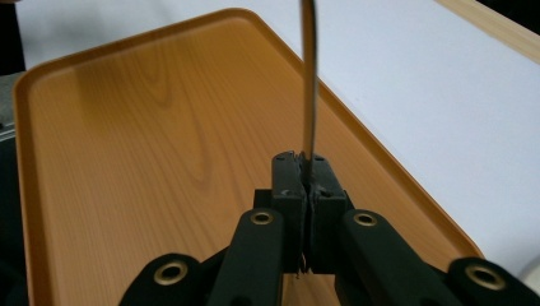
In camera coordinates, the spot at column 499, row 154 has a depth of 10 inches.
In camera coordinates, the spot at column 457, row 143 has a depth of 10 inches.
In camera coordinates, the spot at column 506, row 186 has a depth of 9 inches.
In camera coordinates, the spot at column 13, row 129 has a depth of 10 inches.
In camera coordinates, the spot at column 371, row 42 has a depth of 13 inches.
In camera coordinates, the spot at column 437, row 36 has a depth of 13 inches.
